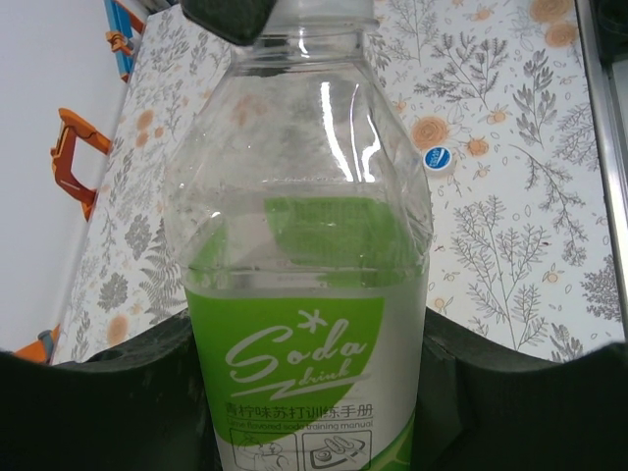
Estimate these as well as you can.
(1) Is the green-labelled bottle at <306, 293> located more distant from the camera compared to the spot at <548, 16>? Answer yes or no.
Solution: No
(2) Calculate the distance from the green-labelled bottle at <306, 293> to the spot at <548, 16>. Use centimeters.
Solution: About 48.0 centimeters
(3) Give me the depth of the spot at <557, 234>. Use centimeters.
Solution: About 33.5 centimeters
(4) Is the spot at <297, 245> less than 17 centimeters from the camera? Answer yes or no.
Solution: Yes
